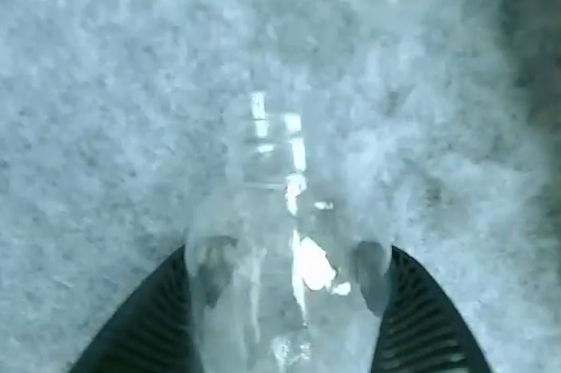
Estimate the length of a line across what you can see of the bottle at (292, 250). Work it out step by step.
Physical size ≈ 4.8 cm
Edges: (186, 250), (390, 250)
Size in pixels = 390 - 186 = 204 px
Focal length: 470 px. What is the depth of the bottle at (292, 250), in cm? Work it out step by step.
Depth = focal length × physical size / size in pixels = 470 × 4.8 / 204 = 11.1 cm
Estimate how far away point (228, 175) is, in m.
0.107
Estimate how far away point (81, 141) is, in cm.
10.9
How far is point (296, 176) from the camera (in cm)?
10.2
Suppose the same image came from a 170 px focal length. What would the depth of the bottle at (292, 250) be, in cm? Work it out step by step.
Depth = focal length × physical size / size in pixels = 170 × 4.8 / 204 = 4.0 cm
